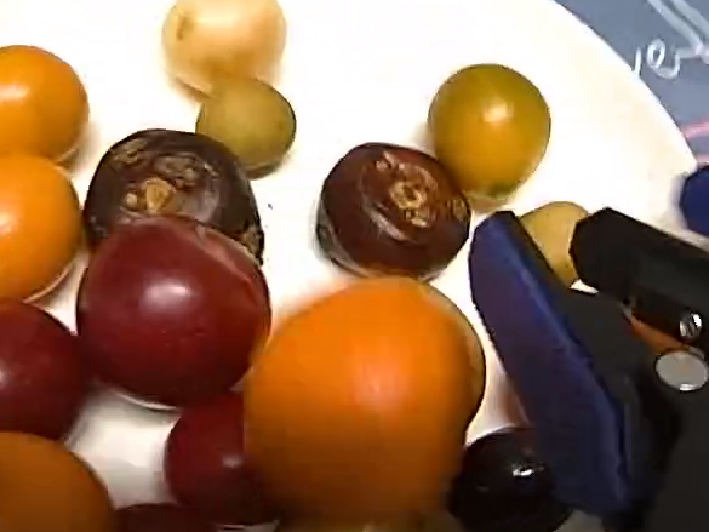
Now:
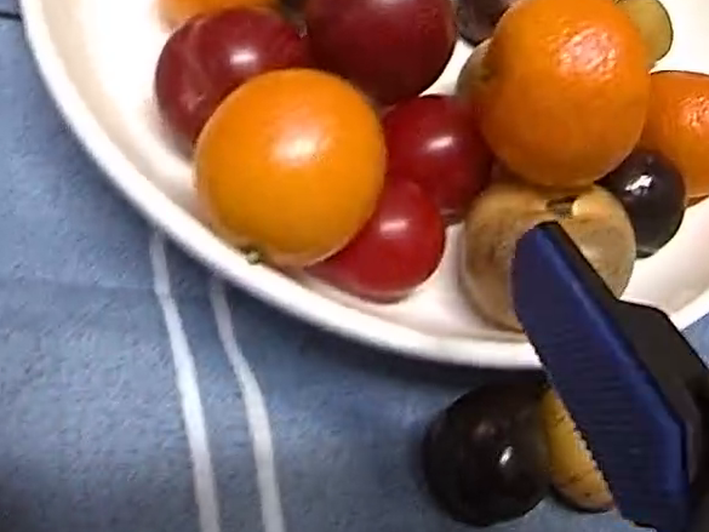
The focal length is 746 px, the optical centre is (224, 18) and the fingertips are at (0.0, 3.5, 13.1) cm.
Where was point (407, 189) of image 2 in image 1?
[187, 526]
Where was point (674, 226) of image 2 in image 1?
[551, 522]
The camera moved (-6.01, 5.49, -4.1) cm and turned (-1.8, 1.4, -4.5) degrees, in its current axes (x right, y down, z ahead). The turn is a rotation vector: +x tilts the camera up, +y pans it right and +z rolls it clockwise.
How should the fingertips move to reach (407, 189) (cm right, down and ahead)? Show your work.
In image 1: (187, 526)
Lens distortion: too large to triangulate
Depth by eye ~ 15.9 cm
Right of the camera ~ 4.1 cm
Down from the camera ~ 3.8 cm
From the fingertips = (right, down, depth) - fingertips = (4.1, 3.8, 15.9) - (0.0, 3.5, 13.1) = (4.1, 0.3, 2.8) cm
If I closed now, would that point be between the fingertips? no
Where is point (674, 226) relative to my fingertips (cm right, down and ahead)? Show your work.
In image 1: (551, 522)
Lens distortion: too large to triangulate
Depth by eye ~ 17.4 cm
Right of the camera ~ 12.5 cm
Down from the camera ~ 5.8 cm
From the fingertips = (right, down, depth) - fingertips = (12.5, 5.8, 17.4) - (0.0, 3.5, 13.1) = (12.5, 2.3, 4.3) cm
If I closed now, would that point be between the fingertips? no
